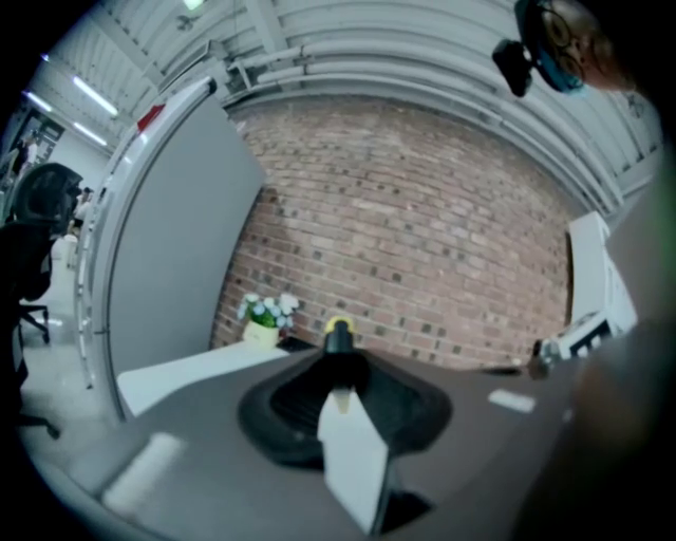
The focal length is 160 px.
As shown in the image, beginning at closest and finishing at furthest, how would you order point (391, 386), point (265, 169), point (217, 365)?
point (391, 386)
point (217, 365)
point (265, 169)

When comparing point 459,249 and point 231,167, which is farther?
point 459,249

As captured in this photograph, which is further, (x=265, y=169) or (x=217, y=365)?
(x=265, y=169)

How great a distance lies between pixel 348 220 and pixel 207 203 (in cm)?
57.8

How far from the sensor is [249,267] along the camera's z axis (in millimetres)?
723

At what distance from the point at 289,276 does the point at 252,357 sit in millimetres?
372

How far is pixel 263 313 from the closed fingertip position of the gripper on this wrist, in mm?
461

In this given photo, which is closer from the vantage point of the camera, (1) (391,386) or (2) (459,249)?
(1) (391,386)

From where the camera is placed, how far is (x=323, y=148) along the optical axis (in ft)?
2.59

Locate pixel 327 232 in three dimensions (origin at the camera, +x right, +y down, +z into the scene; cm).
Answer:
(-5.1, -16.9, 70.1)

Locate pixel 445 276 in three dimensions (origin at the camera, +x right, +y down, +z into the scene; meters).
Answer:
(0.454, 0.025, 0.609)

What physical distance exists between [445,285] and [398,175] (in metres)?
0.57

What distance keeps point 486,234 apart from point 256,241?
115.1cm

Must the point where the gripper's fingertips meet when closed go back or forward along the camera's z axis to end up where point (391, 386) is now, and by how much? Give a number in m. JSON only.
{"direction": "back", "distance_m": 0.048}

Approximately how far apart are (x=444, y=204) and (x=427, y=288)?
424 millimetres

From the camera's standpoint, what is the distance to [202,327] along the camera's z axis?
56.6 cm

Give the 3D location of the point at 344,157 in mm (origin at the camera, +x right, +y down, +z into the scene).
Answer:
(30, -613, 759)

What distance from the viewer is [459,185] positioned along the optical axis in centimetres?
66.0

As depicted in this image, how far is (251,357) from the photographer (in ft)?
1.31

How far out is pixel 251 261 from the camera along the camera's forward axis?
0.73 metres

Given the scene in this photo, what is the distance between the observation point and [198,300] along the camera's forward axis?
528mm

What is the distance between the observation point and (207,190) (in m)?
0.45

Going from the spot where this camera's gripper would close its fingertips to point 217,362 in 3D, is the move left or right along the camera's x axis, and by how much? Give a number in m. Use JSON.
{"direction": "left", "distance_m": 0.317}

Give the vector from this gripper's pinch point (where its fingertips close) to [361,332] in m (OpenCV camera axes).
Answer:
(0.083, 0.198, 0.508)

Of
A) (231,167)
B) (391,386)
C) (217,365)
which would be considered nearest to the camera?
(391,386)

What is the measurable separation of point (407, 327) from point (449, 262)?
0.34 metres

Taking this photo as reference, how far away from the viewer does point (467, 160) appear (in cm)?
67.8
